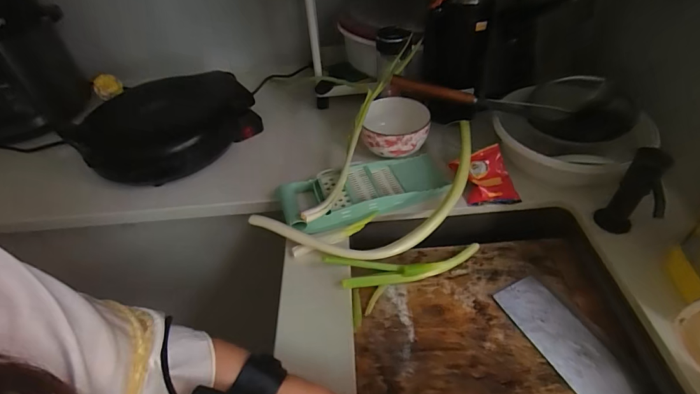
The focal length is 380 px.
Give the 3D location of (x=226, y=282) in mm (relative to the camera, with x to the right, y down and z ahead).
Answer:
(-243, 168, 745)

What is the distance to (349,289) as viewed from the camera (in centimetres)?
50.1

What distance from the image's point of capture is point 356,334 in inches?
19.90

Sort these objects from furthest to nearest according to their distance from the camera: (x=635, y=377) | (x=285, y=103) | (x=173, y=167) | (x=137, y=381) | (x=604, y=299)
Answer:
(x=285, y=103)
(x=173, y=167)
(x=604, y=299)
(x=635, y=377)
(x=137, y=381)

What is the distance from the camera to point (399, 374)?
46.9 cm

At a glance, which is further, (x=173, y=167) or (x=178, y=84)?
(x=178, y=84)

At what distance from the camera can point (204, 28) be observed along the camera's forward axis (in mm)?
829

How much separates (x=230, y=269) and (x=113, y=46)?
0.62 meters

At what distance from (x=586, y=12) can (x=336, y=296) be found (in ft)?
2.01

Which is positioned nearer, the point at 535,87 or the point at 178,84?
the point at 535,87

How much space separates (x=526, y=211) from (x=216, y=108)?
0.55 m

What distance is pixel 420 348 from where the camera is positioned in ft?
1.60

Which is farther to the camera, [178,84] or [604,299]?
[178,84]

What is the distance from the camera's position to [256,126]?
0.75 metres

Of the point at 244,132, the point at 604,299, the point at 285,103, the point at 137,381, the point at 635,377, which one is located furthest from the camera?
the point at 285,103

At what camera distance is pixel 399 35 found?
0.65m

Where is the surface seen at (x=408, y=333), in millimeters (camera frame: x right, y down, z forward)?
(77, 180, 503)

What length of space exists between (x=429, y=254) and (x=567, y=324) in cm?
20.3

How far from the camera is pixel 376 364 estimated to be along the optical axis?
0.48m

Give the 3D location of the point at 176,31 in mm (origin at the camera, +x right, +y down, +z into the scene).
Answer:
(-392, -372, 850)

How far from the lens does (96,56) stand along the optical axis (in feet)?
3.00

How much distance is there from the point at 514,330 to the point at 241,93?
597mm
